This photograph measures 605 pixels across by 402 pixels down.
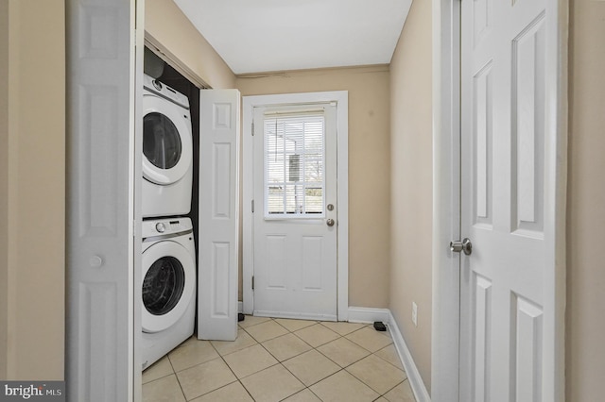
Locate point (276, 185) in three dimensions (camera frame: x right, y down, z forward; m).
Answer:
(-0.26, -0.16, 2.64)

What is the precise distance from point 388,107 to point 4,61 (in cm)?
244

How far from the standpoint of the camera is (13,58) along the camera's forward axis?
0.76m

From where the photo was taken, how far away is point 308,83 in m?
2.59

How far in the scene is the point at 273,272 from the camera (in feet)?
8.56

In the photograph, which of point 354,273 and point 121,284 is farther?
point 354,273

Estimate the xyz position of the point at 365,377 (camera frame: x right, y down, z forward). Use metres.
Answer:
(0.40, 1.12, 1.66)

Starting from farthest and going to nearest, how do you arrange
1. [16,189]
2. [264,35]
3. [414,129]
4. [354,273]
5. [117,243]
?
[354,273], [264,35], [414,129], [117,243], [16,189]

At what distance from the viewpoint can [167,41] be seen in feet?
5.47

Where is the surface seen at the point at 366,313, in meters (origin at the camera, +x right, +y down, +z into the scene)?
(0.60, 1.06, 2.46)

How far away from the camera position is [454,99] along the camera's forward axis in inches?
45.8

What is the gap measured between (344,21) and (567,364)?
7.03 ft

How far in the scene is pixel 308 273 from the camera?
2.56 meters

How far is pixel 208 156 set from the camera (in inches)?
84.0

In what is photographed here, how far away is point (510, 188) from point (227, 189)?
1.83 metres

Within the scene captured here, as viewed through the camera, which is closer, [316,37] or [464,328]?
[464,328]

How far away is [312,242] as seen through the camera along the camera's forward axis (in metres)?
2.57

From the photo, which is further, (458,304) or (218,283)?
(218,283)

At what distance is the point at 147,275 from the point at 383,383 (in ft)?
5.43

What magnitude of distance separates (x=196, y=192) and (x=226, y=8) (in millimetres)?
1386

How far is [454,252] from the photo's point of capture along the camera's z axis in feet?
3.78

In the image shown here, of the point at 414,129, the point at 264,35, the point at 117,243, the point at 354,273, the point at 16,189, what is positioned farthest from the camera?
the point at 354,273

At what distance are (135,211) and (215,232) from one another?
1083mm
